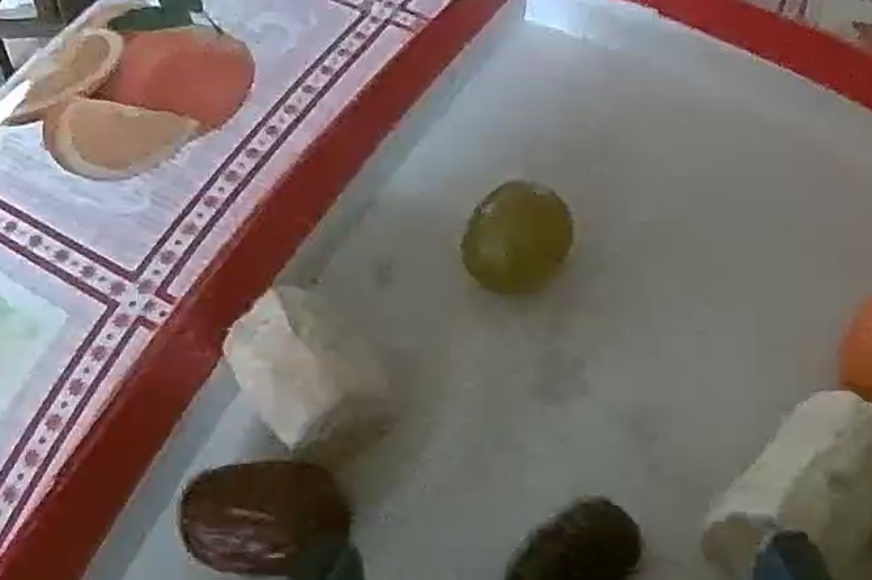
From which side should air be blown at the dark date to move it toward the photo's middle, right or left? right
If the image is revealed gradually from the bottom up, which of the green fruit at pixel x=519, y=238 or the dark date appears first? the dark date
